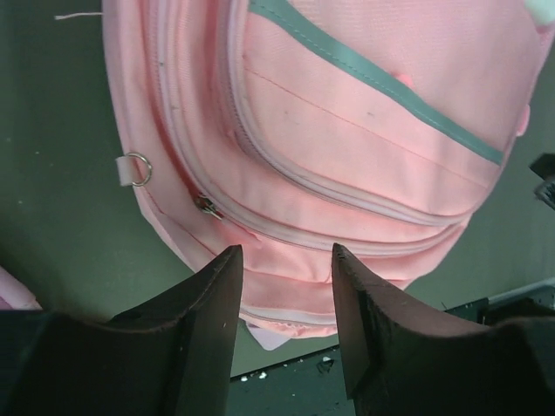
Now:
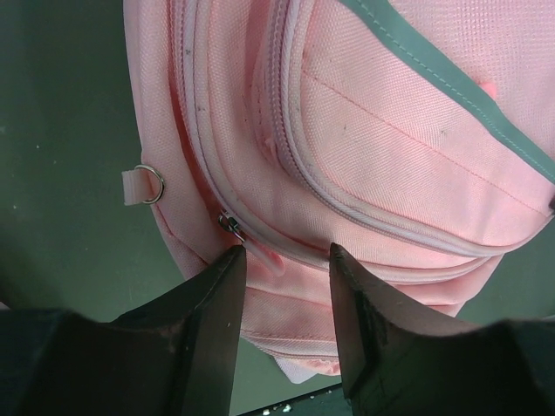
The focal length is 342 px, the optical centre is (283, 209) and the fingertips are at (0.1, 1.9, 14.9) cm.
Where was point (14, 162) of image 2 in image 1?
[18, 165]
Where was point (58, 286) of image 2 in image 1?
[58, 268]
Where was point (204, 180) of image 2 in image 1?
[182, 166]
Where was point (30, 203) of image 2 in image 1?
[33, 199]
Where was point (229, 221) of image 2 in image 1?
[205, 203]
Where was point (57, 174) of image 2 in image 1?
[53, 174]
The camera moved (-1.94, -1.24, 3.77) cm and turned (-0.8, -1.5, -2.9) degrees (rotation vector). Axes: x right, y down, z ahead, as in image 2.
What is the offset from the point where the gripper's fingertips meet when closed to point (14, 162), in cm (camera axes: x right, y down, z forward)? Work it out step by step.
In image 1: (18, 165)
Lens distortion: small
With the camera's turn undone = (18, 165) rotated by (0.8, 1.5, 2.9) degrees = (34, 148)
Disparity in x = 34 - 14 = 20 px
Pixels from centre = 34 - 283 = -249 px
Depth = (focal length * move right - pixels from centre * move ahead) / disparity = (342 * (-1.94) - (-249) * 3.77) / 20 = (-663.48 - (-938.73)) / 20 = 275.25 / 20 = 13.8 cm
Right of the camera = (x - centre x) * depth / focal length = (14 - 283) * 13.8 / 342 = -10.9 cm
Down from the camera = (y - centre y) * depth / focal length = (162 - 209) * 13.8 / 342 = -1.9 cm
Offset = (right, down, depth) - fingertips = (-10.9, -1.9, 13.8) - (0.1, 1.9, 14.9) = (-11.0, -3.8, -1.1) cm
Between the fingers? no
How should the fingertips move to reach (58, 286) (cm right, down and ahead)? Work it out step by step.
In image 1: (58, 268)
Lens distortion: small
With the camera's turn undone = (58, 268) rotated by (0.8, 1.5, 2.9) degrees = (69, 251)
Disparity in y = 251 - 286 = -35 px
Pixels from centre = 251 - 209 = 42 px
Depth = (focal length * move down - pixels from centre * move ahead) / disparity = (342 * (-1.24) - 42 * 3.77) / (-35) = (-424.08 - 158.34) / (-35) = -582.42 / (-35) = 16.6 cm
Right of the camera: about -11.1 cm
Down from the camera: about 3.8 cm
Offset = (right, down, depth) - fingertips = (-11.1, 3.8, 16.6) - (0.1, 1.9, 14.9) = (-11.2, 1.9, 1.7) cm
Between the fingers? no
